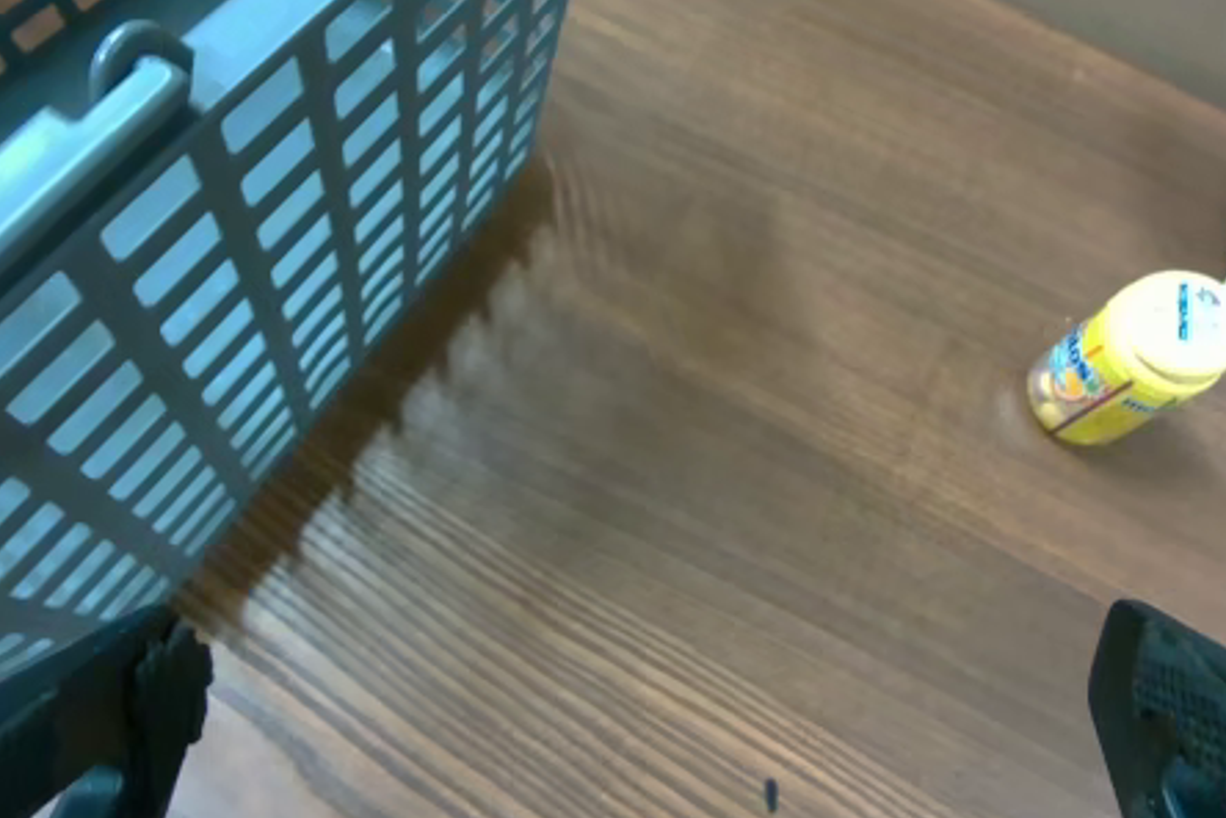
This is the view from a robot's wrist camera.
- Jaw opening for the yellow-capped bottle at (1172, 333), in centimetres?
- 5.4 centimetres
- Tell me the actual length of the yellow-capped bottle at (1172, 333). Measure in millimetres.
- 109 millimetres
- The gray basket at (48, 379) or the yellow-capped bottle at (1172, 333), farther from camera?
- The yellow-capped bottle
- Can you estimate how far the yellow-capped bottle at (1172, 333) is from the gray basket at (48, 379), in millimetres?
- 417 millimetres
